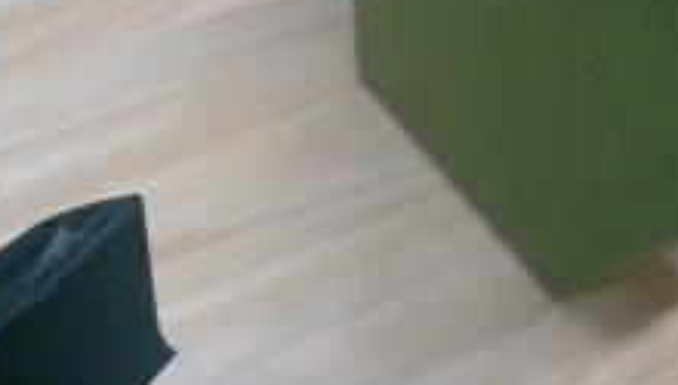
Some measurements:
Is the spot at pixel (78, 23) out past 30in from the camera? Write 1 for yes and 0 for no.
0
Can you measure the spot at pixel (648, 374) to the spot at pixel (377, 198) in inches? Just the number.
3.8
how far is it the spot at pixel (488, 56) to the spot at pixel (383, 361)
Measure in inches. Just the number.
3.4
